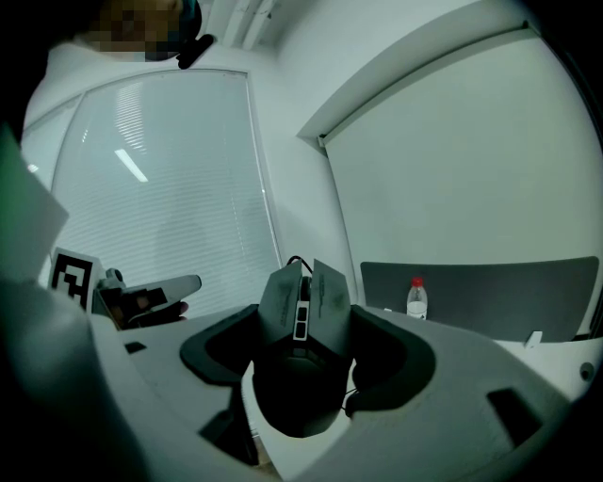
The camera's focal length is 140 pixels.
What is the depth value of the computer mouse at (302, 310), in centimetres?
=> 9.5 cm.
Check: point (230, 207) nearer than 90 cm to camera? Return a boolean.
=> True
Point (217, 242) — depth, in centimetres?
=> 52.1 cm.
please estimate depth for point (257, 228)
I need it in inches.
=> 23.7 in.
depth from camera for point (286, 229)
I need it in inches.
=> 25.3 in.
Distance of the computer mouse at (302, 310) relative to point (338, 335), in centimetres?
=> 3.0 cm.
